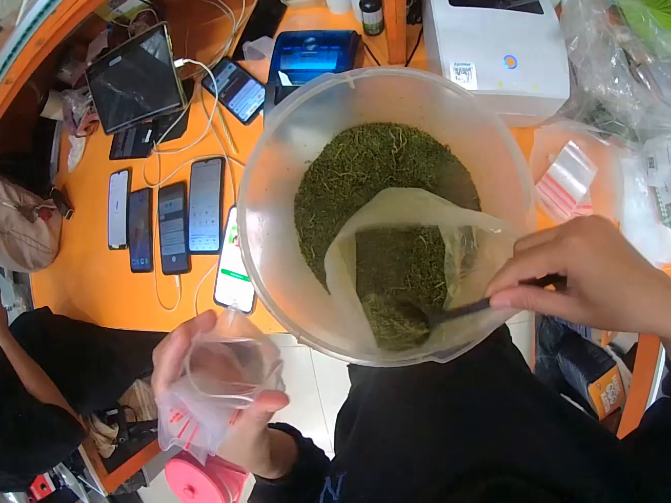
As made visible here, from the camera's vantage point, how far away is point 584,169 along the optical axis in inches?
14.98

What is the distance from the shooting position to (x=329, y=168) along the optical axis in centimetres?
35.4

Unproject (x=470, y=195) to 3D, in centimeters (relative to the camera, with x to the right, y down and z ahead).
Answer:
(15.1, -6.5, 33.3)

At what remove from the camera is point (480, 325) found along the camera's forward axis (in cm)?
21.5

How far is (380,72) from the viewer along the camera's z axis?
0.785 feet

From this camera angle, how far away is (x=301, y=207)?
364 mm

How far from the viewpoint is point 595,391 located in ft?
2.09

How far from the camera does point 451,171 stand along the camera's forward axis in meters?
0.34

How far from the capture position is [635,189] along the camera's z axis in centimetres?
33.5

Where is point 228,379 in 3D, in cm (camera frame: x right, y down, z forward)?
(-6.9, 7.8, 17.8)

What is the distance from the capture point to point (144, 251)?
1.821ft
